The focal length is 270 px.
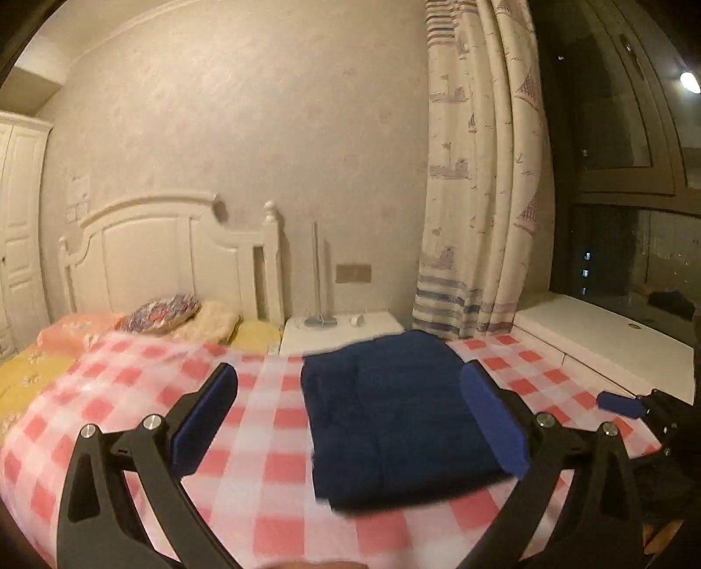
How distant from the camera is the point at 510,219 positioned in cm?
60.6

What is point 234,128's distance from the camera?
103.6 centimetres

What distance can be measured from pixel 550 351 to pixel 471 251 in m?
0.448

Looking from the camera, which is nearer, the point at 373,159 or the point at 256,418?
the point at 256,418

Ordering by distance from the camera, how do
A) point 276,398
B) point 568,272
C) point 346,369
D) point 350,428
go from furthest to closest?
point 568,272 → point 276,398 → point 346,369 → point 350,428

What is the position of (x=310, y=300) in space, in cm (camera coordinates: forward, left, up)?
(128.4, 18.0, -6.0)

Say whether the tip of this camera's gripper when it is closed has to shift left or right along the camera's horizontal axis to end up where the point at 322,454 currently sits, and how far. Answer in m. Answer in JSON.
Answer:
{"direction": "left", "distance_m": 0.025}

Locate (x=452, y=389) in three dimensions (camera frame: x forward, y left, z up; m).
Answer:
(0.306, -0.131, -0.128)

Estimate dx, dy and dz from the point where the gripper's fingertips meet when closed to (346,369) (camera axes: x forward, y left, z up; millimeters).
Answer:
(222, 2, -75)

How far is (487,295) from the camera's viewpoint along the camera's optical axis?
2.254 feet

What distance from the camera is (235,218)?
1.146 metres

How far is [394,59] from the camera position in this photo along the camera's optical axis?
3.345 ft

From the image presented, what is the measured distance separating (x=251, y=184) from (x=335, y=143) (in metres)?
0.427

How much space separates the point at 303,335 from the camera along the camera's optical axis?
1.082 meters

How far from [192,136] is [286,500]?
142.9 cm

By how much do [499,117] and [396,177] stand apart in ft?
2.175

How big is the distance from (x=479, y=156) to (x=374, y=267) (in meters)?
0.714

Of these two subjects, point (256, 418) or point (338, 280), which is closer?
point (256, 418)

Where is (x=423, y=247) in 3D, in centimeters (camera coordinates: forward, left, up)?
(106.7, -30.6, 16.4)

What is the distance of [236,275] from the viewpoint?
3.830ft

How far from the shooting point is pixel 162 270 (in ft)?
3.627

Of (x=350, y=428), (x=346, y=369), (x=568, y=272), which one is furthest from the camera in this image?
(x=568, y=272)

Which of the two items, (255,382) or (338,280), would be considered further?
(338,280)

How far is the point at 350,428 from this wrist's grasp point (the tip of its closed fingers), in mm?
164

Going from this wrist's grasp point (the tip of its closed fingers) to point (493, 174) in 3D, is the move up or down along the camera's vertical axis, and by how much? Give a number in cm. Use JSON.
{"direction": "up", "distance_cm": 39.7}

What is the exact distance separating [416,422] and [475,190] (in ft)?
2.712

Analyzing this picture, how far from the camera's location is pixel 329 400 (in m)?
0.297
